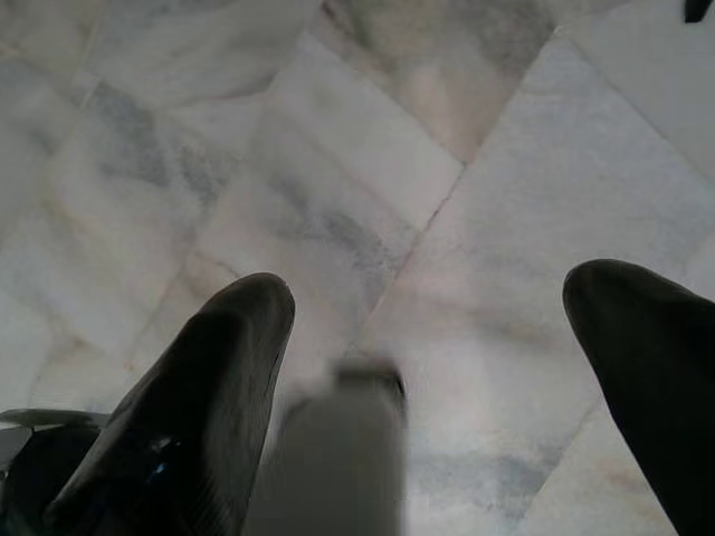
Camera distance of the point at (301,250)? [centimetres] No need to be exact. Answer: Looks like 65 centimetres.
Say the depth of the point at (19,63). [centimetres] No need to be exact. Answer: About 81 centimetres.
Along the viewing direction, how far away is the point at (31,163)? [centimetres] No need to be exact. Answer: Roughly 75 centimetres from the viewpoint.
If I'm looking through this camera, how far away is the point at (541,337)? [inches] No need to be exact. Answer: About 24 inches from the camera.
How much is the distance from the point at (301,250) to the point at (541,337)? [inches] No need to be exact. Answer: Best guess: 14 inches.
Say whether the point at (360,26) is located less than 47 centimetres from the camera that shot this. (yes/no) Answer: no
